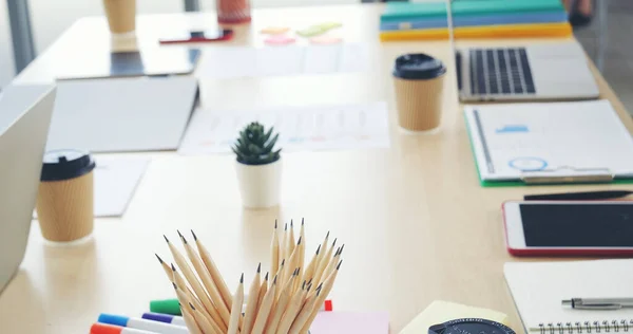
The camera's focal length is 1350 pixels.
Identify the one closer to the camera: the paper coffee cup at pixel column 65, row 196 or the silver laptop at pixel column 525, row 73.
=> the paper coffee cup
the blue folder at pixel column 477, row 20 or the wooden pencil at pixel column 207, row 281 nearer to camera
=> the wooden pencil
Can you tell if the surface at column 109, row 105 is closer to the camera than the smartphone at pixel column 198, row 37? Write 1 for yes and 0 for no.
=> 1
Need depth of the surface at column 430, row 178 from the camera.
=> 1.79 m
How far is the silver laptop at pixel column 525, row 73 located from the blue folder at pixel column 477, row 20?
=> 0.27 m
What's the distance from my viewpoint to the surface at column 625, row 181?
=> 1.75 m
